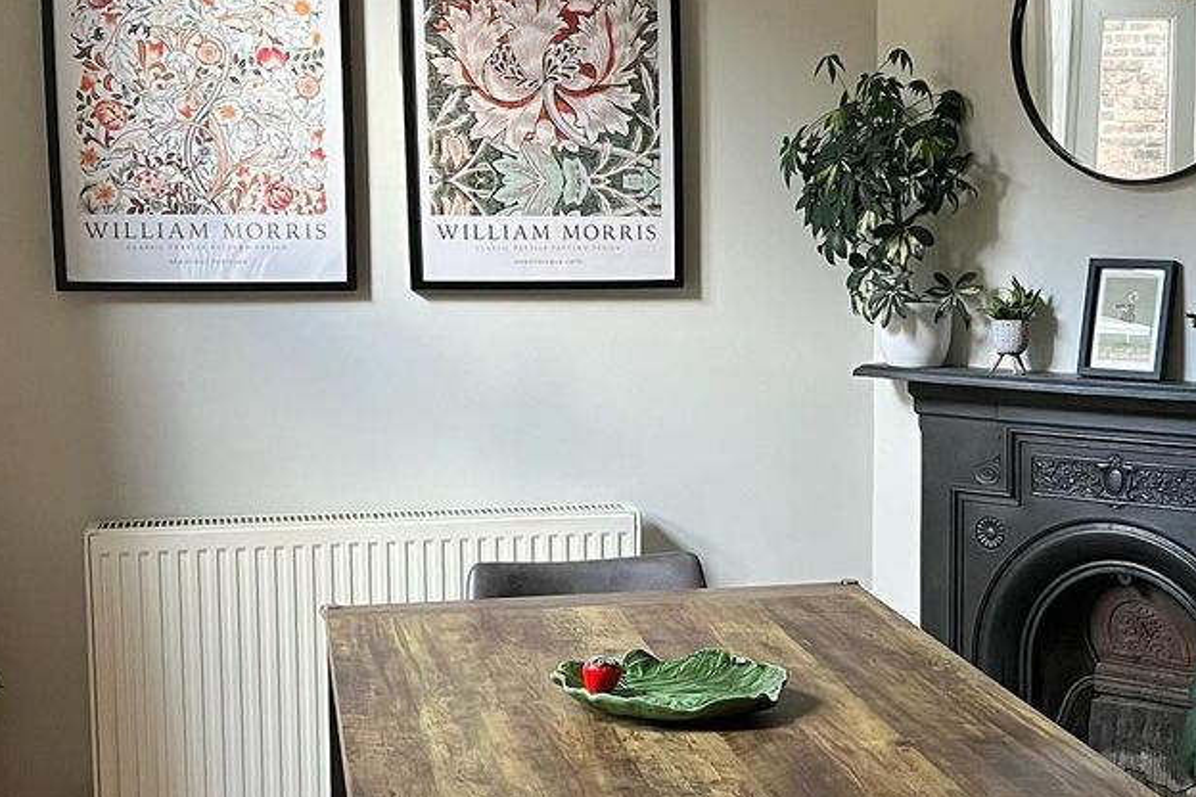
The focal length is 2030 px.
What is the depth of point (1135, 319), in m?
4.016
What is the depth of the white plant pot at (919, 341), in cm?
425.0
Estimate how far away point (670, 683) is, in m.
2.559
